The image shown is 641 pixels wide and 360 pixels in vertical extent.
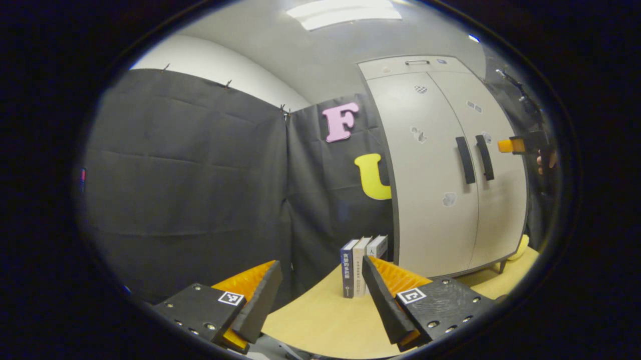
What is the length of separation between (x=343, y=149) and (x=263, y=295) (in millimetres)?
1178

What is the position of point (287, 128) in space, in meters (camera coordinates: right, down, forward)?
(-0.289, -0.561, 1.362)

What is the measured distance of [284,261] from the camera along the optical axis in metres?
1.08

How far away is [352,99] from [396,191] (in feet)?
3.84

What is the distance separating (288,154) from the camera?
1.32m

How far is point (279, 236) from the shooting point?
3.624 ft

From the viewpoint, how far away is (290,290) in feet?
3.55

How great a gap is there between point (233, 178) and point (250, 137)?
0.37m

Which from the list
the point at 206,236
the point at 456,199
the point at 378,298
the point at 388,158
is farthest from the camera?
the point at 206,236

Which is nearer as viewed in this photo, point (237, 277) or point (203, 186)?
point (237, 277)

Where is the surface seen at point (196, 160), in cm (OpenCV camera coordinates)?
(-65.8, -13.8, 66.2)

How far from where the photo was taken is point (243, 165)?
94.4 cm

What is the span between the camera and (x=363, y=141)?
112.1cm

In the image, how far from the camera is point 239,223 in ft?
2.80

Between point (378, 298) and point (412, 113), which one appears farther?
point (412, 113)

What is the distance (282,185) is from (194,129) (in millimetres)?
811

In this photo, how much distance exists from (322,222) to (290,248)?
0.36 metres

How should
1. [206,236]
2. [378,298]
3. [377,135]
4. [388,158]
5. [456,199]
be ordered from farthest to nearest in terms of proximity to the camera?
[377,135], [206,236], [388,158], [456,199], [378,298]

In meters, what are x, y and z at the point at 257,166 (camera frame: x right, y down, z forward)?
(-0.432, -0.128, 1.048)

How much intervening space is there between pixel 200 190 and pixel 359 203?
999 millimetres

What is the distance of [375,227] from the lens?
39.98 inches

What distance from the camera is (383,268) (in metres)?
0.12

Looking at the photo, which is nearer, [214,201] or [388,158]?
[388,158]
